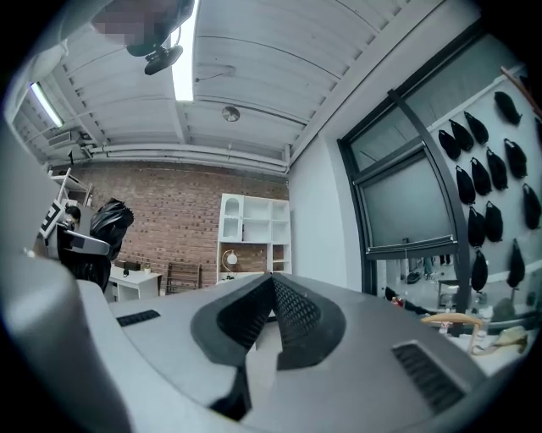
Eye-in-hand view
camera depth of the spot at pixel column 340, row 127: 1.170 m
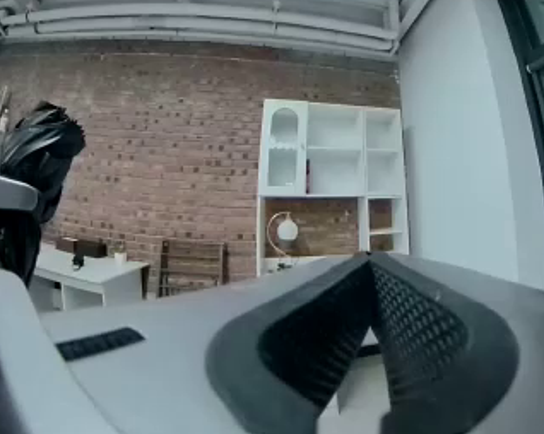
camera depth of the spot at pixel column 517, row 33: 0.647 m
